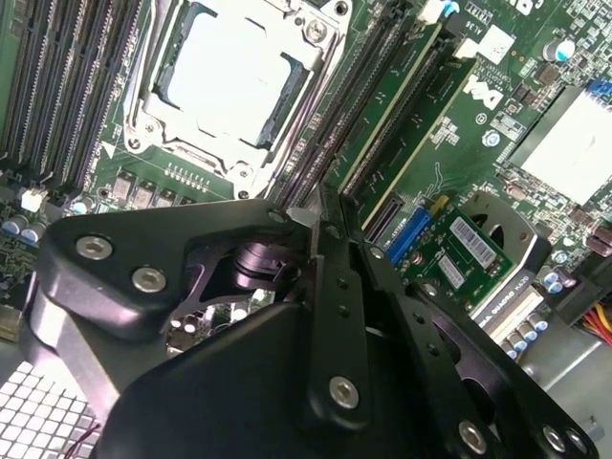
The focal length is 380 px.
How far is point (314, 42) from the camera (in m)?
0.157
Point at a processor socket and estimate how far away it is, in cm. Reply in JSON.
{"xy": [236, 76], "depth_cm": 15.9}
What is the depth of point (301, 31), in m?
0.154
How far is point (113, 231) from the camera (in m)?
0.079
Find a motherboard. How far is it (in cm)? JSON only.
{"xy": [328, 99], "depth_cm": 17.0}
